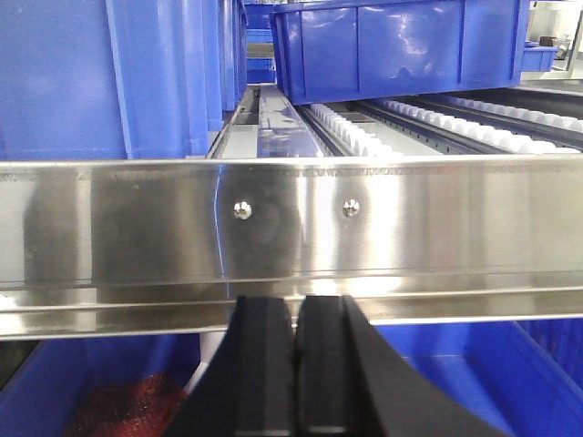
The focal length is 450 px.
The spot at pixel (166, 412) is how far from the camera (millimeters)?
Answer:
About 802 mm
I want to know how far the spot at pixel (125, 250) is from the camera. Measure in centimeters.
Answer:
About 23.5 cm
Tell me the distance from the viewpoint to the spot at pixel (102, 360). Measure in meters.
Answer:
About 0.856 m
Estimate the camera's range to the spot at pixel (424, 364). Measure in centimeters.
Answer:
About 92.2 cm
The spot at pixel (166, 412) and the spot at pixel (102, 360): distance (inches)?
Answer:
About 6.4 in
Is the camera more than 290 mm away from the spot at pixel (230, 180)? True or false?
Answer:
False
